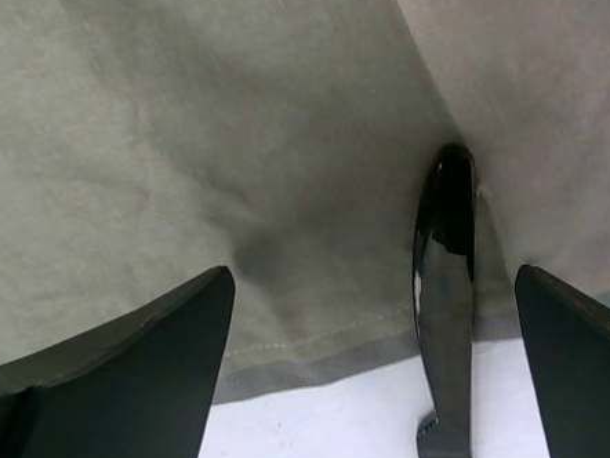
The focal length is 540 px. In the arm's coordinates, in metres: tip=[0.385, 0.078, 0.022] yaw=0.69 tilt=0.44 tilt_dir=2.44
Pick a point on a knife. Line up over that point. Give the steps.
Knife: pixel (447, 217)
Spot straight below the gripper: (373, 271)
Offset right in the picture ≈ 0.020 m
Offset up in the picture ≈ 0.020 m
Picture right, in the arm's axes = (cos(yaw), sin(yaw)) = (cos(0.69), sin(0.69)) = (0.771, 0.637)
Picture up, in the arm's axes = (-sin(yaw), cos(yaw)) = (-0.637, 0.771)
Move = offset right × picture right + offset up × picture up = 0.020 × (0.771, 0.637) + 0.020 × (-0.637, 0.771) = (0.003, 0.028) m
New position = tip + move = (0.385, 0.078) + (0.003, 0.028) = (0.388, 0.106) m
Distance to move = √(0.003² + 0.028²) = 0.028 m
Lined up already (within 0.02 m)? 0.028 ≥ 0.02, so no
